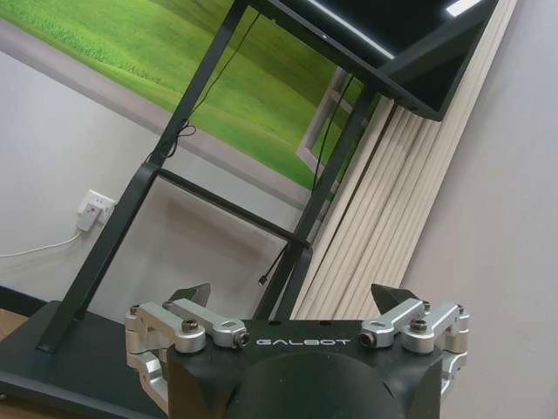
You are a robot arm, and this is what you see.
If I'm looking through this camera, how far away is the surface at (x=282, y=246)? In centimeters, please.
126.6 cm.
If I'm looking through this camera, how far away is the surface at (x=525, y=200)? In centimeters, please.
100.9 cm.
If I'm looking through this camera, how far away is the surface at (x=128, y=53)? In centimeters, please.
107.0 cm.
